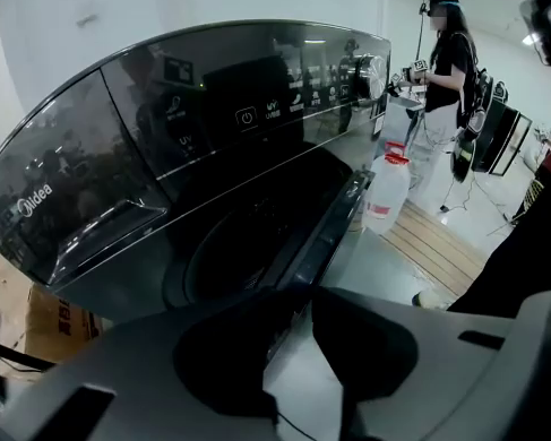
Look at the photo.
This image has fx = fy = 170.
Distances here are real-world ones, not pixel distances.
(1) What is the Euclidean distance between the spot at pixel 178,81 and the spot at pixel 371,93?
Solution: Around 227 millimetres.
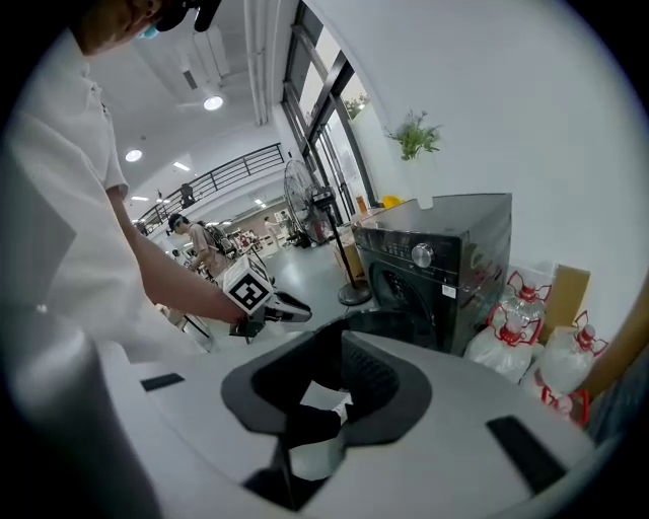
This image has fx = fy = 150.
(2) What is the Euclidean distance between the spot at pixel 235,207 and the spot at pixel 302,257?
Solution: Around 3584 millimetres.
